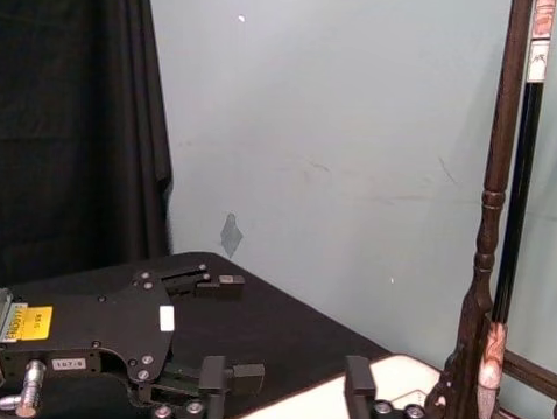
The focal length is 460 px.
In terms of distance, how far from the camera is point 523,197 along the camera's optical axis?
25.2 centimetres

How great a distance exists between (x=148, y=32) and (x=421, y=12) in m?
0.596

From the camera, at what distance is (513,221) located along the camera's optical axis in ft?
0.846

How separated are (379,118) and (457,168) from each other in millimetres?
103

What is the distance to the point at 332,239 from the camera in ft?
1.839

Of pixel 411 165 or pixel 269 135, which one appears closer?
pixel 411 165

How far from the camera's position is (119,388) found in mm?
414

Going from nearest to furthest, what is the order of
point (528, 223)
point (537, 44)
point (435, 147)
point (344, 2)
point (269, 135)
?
point (537, 44) < point (528, 223) < point (435, 147) < point (344, 2) < point (269, 135)

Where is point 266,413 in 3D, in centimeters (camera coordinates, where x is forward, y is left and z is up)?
(39.0, 1.1, -17.7)

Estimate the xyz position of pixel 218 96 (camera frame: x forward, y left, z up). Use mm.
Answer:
(733, 95, 179)

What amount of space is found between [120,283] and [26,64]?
413mm

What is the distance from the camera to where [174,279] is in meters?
0.325

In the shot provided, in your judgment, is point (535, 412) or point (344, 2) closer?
point (535, 412)

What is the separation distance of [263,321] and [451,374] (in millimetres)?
285

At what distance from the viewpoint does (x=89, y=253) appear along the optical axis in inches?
35.27

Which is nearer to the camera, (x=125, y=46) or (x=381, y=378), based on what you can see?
(x=381, y=378)

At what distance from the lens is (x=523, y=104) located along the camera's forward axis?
0.245 m

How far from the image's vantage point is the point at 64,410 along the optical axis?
0.383 metres

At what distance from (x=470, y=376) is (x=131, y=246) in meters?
0.733

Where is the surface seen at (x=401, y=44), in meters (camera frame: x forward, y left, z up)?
(0.451, -0.118, 0.158)

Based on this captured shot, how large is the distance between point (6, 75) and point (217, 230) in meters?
0.432

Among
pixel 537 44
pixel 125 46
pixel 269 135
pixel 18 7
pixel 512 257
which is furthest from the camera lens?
pixel 125 46

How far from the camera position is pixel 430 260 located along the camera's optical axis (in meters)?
0.450
